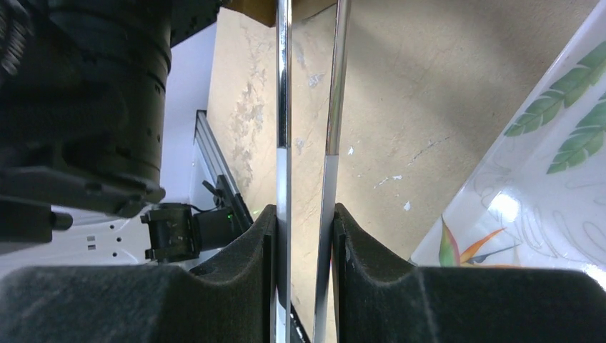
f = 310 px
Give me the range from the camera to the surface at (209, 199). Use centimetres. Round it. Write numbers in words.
Sixty-four centimetres.
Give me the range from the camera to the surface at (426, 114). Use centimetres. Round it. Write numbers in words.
Twenty centimetres.
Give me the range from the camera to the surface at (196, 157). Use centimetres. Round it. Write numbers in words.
Seventy-two centimetres.
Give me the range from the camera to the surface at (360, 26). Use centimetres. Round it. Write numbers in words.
Twenty-four centimetres.
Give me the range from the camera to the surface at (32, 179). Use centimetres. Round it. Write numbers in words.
Ten centimetres.
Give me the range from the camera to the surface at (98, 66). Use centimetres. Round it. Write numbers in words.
Twelve centimetres.
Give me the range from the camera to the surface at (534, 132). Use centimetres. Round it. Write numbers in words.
Fourteen centimetres.
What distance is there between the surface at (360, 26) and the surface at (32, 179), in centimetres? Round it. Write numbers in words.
Twenty-three centimetres.
